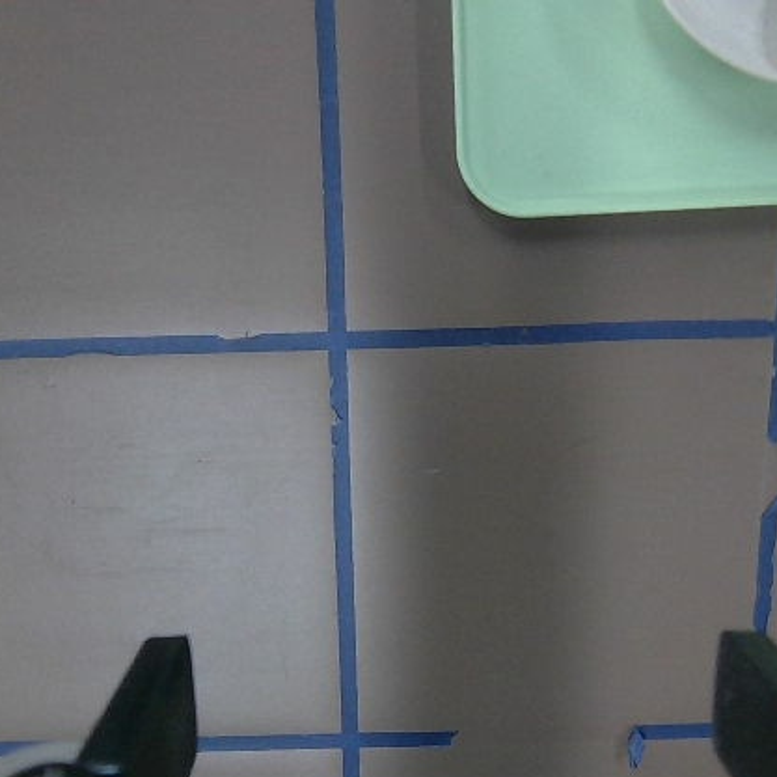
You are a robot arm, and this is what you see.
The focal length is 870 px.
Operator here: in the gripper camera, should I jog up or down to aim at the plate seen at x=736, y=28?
Up.

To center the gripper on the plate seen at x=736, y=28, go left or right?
Right.

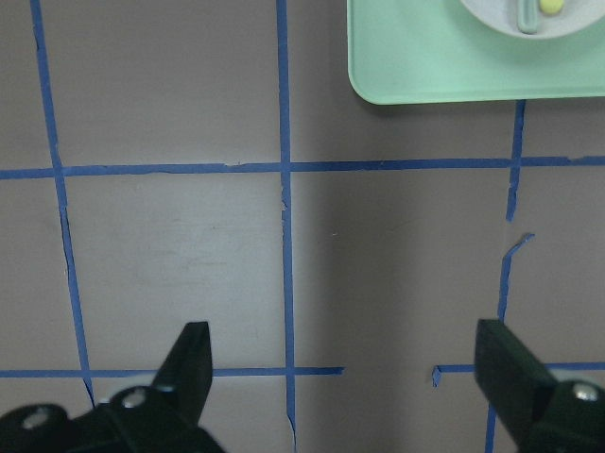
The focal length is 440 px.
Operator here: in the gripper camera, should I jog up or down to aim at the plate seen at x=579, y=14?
Up.

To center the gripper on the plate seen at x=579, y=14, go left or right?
Right.

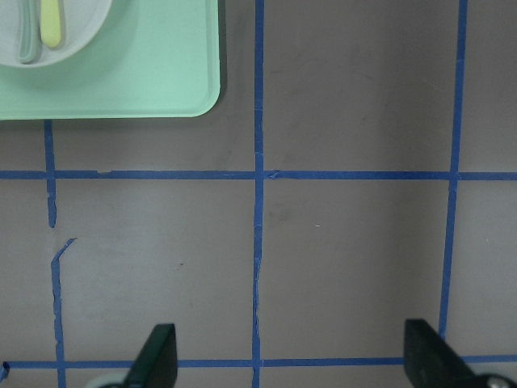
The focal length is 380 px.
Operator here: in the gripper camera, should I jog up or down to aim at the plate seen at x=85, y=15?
Up.

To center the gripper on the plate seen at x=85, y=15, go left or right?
Left.

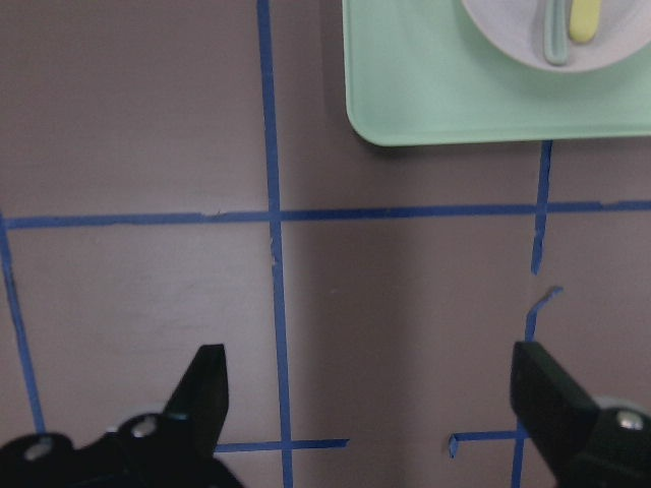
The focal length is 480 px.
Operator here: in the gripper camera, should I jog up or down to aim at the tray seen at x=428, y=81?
Up.

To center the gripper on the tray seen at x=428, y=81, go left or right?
Right.

